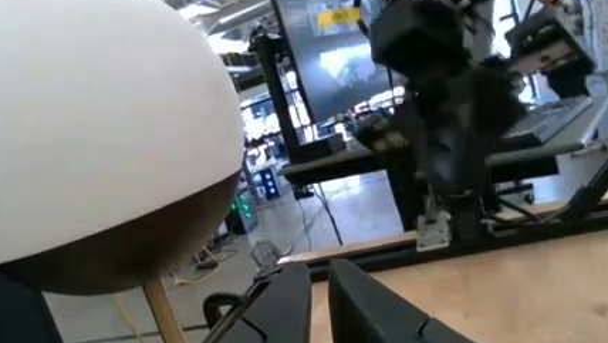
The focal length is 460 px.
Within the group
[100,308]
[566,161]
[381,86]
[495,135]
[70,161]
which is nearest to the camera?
[70,161]

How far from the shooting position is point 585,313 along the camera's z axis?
482 millimetres

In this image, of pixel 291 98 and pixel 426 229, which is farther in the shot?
pixel 291 98

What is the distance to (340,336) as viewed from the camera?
0.304ft

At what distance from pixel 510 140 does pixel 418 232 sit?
1.169 feet

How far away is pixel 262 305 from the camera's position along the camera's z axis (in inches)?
3.09

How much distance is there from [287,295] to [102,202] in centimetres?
17.3

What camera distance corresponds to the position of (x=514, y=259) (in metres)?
0.66

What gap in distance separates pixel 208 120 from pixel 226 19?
452.5 cm

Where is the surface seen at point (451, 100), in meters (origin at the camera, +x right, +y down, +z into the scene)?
(0.110, -0.053, 0.357)

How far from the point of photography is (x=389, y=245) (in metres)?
0.82

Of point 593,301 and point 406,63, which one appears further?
point 593,301

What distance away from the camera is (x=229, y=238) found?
4835 mm

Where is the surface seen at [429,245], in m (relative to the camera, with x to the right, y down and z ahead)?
(0.201, 0.120, 0.752)

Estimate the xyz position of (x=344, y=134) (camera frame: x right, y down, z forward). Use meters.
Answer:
(0.116, -0.107, 1.371)

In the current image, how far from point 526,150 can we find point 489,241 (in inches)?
14.34

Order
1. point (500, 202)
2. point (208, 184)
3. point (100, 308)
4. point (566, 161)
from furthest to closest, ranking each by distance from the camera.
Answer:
1. point (100, 308)
2. point (566, 161)
3. point (500, 202)
4. point (208, 184)

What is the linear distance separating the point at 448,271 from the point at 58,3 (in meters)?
0.61

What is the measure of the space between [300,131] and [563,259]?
85.4 cm

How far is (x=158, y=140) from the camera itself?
23.8 centimetres

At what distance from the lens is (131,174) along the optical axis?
0.23 m

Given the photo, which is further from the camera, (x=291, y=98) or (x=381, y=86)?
(x=381, y=86)

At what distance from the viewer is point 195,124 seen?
0.25m
